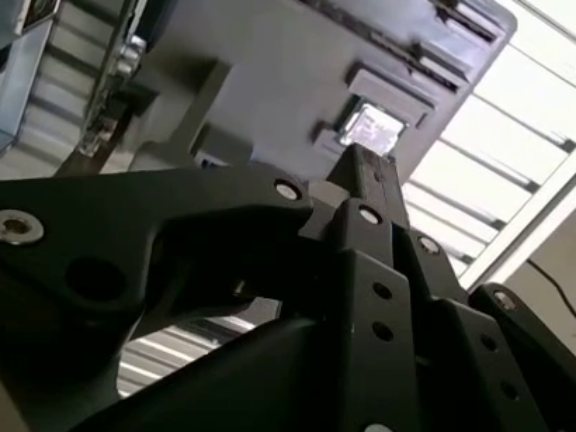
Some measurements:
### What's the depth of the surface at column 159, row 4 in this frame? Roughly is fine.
11 inches

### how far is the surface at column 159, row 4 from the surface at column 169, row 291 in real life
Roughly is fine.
8 inches

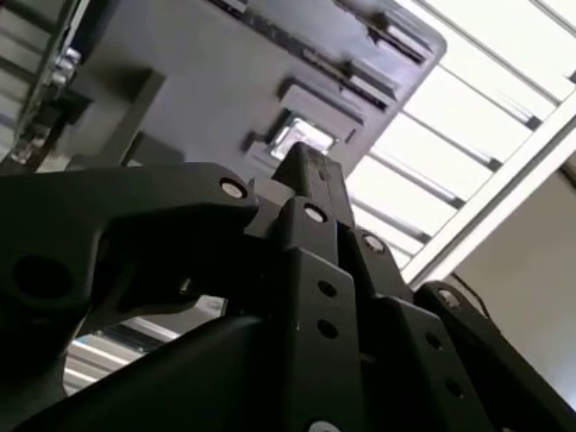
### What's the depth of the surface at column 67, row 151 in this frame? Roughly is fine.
15 inches

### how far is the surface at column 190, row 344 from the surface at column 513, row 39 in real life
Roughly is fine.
13 inches

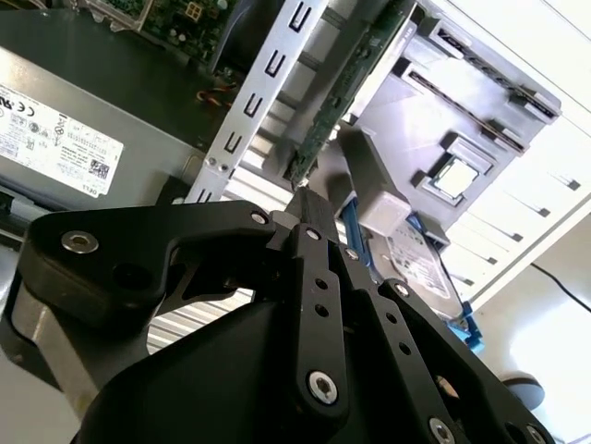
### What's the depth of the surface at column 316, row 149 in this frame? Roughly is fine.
11 inches

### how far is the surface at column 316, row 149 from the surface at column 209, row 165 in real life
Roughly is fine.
5 inches

